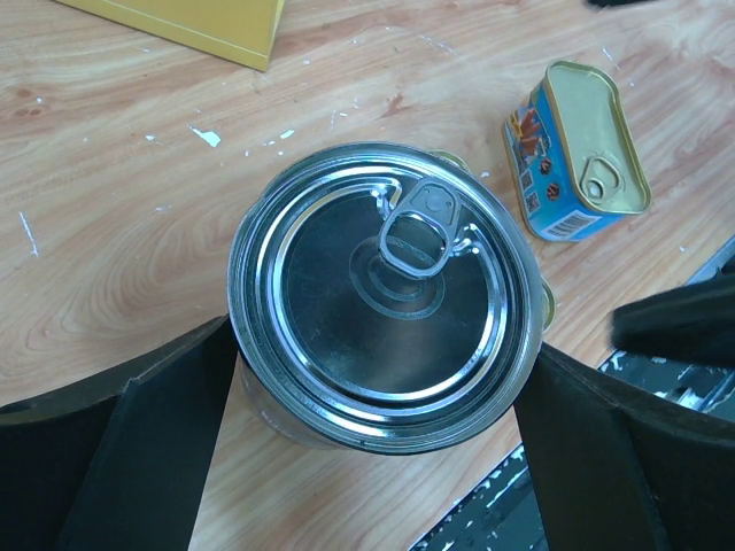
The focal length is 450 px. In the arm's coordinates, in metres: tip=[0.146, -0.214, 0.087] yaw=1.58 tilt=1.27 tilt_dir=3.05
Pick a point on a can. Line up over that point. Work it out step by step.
Can: pixel (575, 165)
Spot straight below the gripper: (372, 335)
Gap right in the picture ~ 0.124 m
Gap up in the picture ~ 0.116 m
Picture right, in the arm's axes = (cos(yaw), sin(yaw)) = (cos(1.58), sin(1.58)) = (-0.009, 1.000)
Picture up, in the arm's axes = (-sin(yaw), cos(yaw)) = (-1.000, -0.009)
Move = gap right * picture right + gap up * picture up = 0.124 * (-0.009, 1.000) + 0.116 * (-1.000, -0.009) = (-0.117, 0.123) m
New position = tip + move = (0.146, -0.214) + (-0.117, 0.123) = (0.029, -0.091) m
Length of the move = sqrt((-0.117)**2 + 0.123**2) = 0.170 m
Lined up before moving (within 0.02 m)? 0.170 >= 0.02, so no
